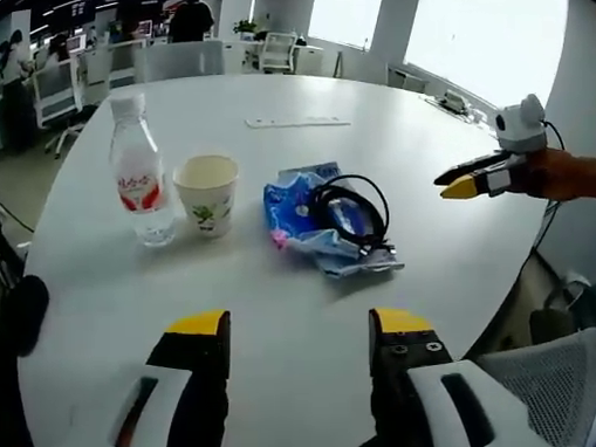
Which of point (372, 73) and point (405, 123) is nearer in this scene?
point (405, 123)

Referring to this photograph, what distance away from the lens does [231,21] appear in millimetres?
3957

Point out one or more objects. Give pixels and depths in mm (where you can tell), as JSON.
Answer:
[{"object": "white table", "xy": [303, 310], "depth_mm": 240}, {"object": "coiled black cable", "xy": [349, 210]}, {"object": "paper cup", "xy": [207, 193], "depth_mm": 234}, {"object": "water bottle", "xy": [138, 172]}, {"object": "blue packet", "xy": [303, 218], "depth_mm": 315}]

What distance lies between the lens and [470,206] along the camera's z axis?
442 millimetres

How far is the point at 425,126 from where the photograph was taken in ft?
2.618

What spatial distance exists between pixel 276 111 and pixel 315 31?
4226mm

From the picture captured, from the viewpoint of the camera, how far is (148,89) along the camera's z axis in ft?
2.271

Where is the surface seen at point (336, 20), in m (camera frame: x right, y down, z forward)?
(0.628, -3.274, 2.980)

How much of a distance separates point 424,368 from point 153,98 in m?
0.860

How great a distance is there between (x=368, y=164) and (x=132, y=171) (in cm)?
42.6

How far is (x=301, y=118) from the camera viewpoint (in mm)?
604

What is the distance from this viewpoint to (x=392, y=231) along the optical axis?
347mm

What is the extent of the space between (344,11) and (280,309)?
430.3cm

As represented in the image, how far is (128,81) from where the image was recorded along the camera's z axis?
1.618 meters

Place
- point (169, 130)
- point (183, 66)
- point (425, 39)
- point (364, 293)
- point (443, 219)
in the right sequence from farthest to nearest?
point (425, 39), point (183, 66), point (169, 130), point (443, 219), point (364, 293)

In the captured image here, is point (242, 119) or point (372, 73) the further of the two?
point (372, 73)

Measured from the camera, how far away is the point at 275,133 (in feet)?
1.688

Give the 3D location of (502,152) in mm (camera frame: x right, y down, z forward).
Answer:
(290, -93, 249)
